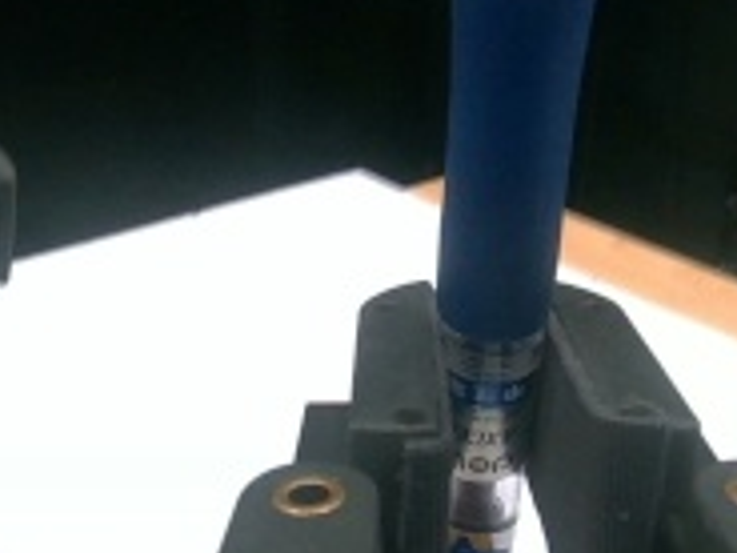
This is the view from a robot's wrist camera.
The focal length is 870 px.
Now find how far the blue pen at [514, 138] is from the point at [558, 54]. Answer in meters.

Approximately 0.008 m.

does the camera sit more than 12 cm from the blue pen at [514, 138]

Nope.

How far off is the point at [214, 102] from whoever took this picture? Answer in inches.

Approximately 51.0 in.

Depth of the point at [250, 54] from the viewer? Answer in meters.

Approximately 1.308 m.

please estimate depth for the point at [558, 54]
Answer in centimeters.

Approximately 7.5 cm.

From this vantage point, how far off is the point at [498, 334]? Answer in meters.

Approximately 0.088 m.

